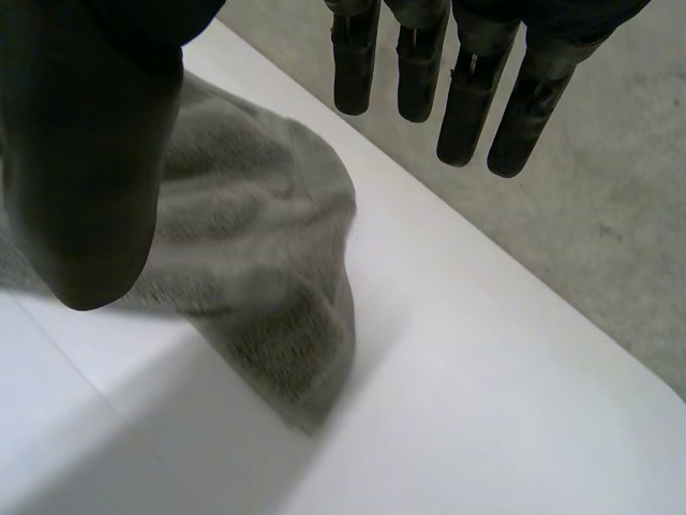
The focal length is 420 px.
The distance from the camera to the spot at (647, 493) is 14.7 in.
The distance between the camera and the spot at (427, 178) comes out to 25.4 in.
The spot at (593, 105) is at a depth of 20.5 in.
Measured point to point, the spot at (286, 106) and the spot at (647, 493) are 23.3 in apart.
